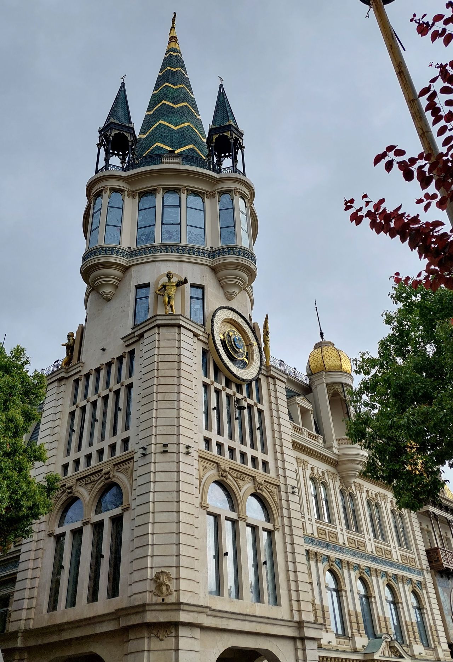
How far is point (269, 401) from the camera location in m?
29.8

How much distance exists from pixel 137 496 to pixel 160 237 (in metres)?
13.6

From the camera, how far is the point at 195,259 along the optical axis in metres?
29.7

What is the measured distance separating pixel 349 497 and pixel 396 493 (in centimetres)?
1684

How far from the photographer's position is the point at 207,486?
76.5ft

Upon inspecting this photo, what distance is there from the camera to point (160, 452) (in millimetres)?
22500

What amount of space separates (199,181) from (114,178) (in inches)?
182

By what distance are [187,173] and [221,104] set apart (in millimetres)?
8817

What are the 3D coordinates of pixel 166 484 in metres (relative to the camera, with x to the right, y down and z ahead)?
(-2.24, 5.71, 21.88)

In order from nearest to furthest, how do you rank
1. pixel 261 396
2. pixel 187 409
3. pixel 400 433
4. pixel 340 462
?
pixel 400 433
pixel 187 409
pixel 261 396
pixel 340 462

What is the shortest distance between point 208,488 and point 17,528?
7249 millimetres

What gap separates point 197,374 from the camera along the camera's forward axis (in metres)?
25.6

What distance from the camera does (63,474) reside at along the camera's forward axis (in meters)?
26.8

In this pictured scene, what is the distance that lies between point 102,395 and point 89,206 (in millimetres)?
12025

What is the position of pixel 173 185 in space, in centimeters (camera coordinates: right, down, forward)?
(-288, -789, 3170)

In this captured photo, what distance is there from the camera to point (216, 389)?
26641 millimetres

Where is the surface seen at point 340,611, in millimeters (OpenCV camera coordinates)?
(5989, 14663, 30656)

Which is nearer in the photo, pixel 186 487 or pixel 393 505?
pixel 186 487

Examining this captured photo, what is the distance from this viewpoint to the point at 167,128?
3566 centimetres

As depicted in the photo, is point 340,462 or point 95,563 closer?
point 95,563

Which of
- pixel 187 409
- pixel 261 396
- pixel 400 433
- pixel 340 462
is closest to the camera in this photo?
pixel 400 433

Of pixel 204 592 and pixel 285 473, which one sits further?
pixel 285 473

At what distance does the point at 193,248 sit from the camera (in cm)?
2997
